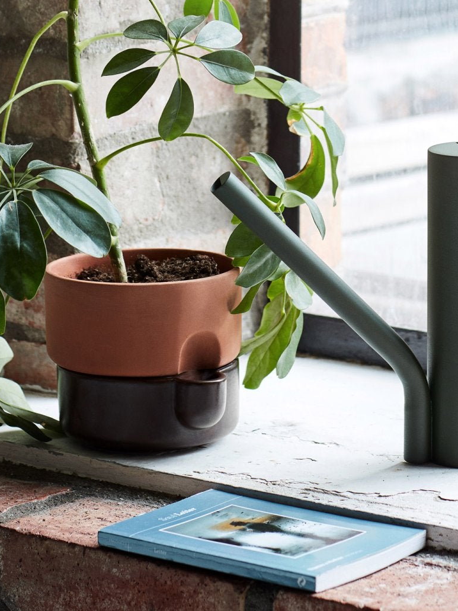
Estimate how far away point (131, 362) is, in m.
2.562
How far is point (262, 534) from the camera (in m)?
2.416
